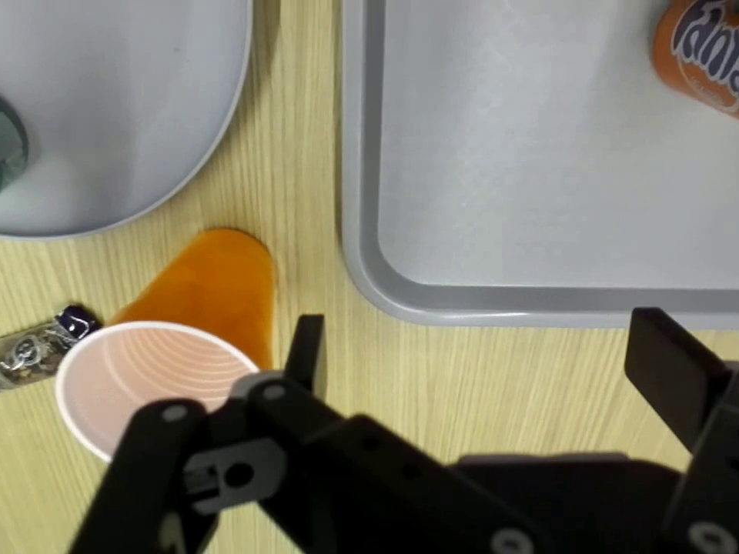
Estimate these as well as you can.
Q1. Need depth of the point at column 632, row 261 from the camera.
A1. Approximately 13.4 in.

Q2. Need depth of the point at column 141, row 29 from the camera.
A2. Approximately 10.7 in.

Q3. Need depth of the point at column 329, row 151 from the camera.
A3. Approximately 12.1 in.

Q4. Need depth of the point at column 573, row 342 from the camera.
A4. Approximately 14.7 in.

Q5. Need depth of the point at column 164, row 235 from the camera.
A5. Approximately 13.0 in.

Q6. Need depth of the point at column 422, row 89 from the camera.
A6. Approximately 11.3 in.

